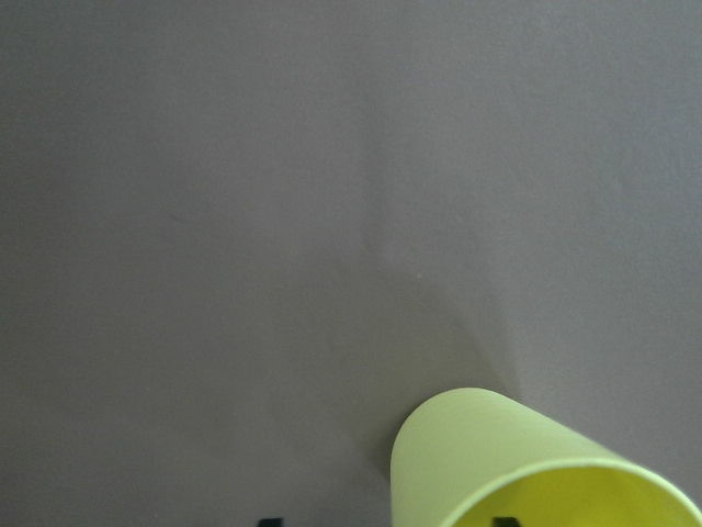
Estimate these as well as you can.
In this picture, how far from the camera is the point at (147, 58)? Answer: About 6.9 in
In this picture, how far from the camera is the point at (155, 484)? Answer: About 7.4 in
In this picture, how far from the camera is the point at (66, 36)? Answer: About 6.8 in
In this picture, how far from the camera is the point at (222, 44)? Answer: About 6.9 in
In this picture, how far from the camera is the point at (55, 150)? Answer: About 6.9 in
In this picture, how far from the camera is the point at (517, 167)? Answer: About 7.4 in
